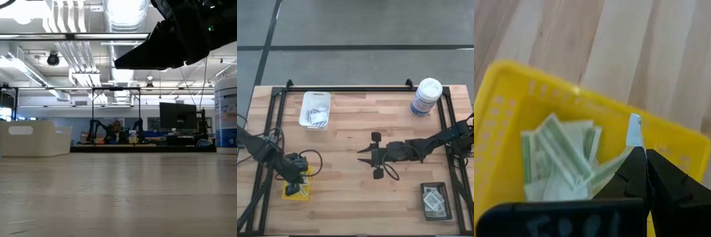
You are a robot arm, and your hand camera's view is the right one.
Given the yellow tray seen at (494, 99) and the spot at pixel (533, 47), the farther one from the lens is the spot at pixel (533, 47).
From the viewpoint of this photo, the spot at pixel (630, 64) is 19 cm away.
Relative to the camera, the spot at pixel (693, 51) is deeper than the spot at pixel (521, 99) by 4 cm.
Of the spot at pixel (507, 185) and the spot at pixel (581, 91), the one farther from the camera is the spot at pixel (507, 185).
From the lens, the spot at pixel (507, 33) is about 17 cm away.
